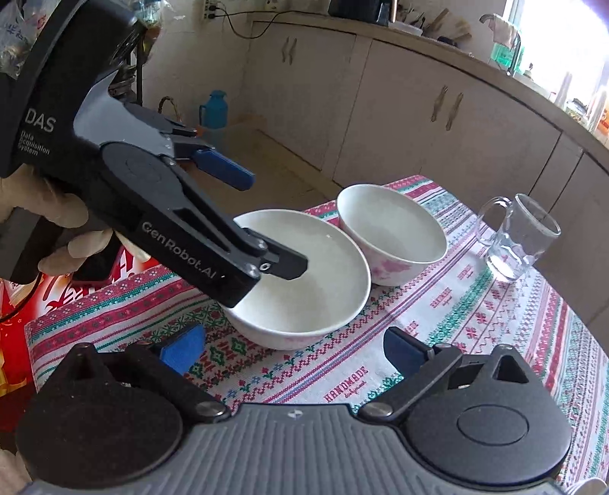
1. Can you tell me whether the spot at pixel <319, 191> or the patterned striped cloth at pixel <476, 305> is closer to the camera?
The patterned striped cloth at pixel <476, 305>
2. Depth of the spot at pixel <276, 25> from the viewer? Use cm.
108.1 centimetres
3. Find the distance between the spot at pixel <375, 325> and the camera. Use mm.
227 millimetres
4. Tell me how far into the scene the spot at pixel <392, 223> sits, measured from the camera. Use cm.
28.3 centimetres
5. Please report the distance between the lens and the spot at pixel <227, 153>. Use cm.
145.3 centimetres
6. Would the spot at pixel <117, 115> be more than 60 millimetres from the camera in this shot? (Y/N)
Y
